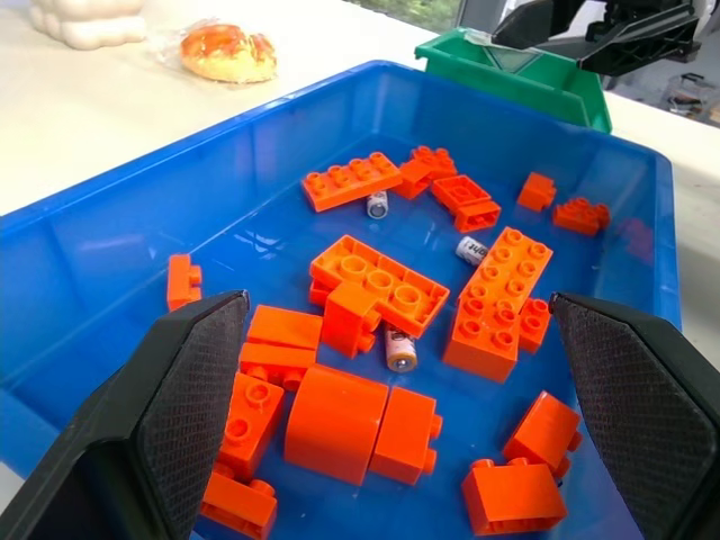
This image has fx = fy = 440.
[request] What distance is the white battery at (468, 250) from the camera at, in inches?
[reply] About 10.5in
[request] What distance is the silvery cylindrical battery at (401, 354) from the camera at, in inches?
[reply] About 7.8in
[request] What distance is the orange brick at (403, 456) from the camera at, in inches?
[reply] About 6.3in
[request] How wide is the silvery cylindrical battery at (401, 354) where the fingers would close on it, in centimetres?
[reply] About 1.3cm
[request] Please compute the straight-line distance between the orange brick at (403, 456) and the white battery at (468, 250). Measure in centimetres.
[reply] About 14.3cm
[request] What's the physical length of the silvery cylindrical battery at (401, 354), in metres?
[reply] About 0.019m
